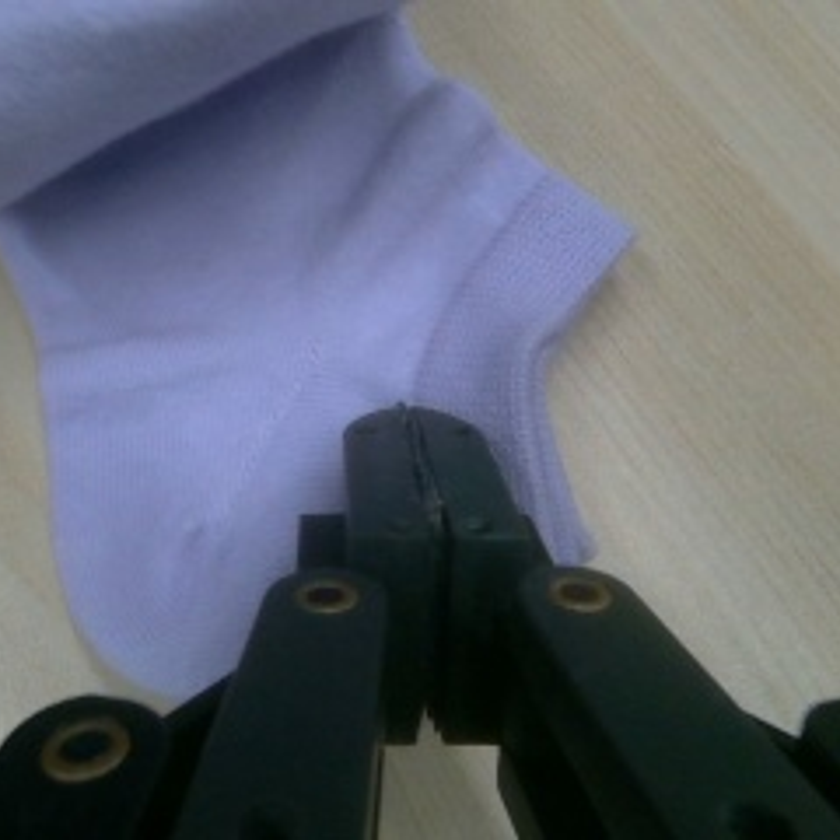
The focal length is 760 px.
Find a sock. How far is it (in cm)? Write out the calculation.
Location: (313, 257)
Edge pixels: (46, 432), (626, 233)
Size in pixels = sqrt((626 - 46)**2 + (432 - 233)**2) = 613 px
Real size ~ 9.1 cm
Distance from the camera = focal length * real size / size in pixels = 760 * 9.1 / 613 = 11.3 cm
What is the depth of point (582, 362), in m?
0.122
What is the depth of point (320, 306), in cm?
10.8
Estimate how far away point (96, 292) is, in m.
0.114
